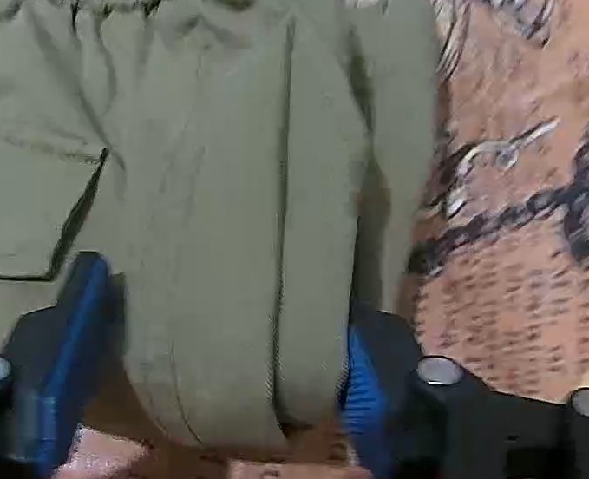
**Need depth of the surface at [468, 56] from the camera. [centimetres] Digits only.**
21.4

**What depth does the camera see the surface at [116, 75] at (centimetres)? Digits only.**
15.3

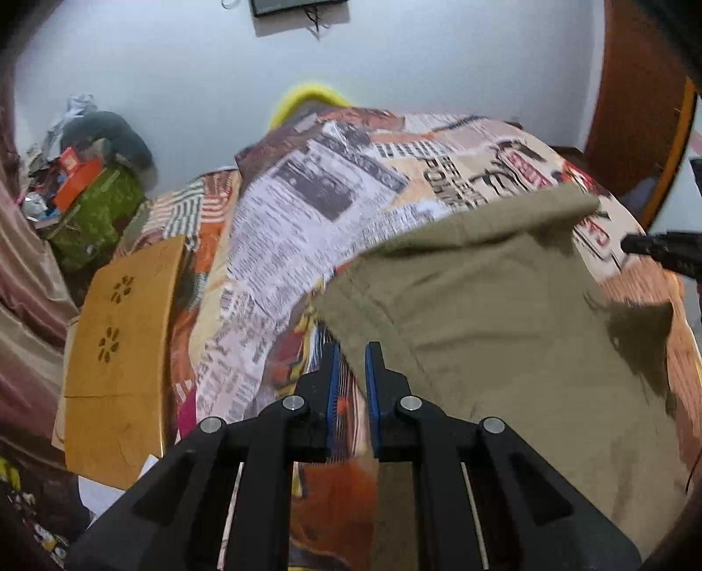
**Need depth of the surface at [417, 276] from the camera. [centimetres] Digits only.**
24.5

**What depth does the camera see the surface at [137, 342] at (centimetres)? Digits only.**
34.5

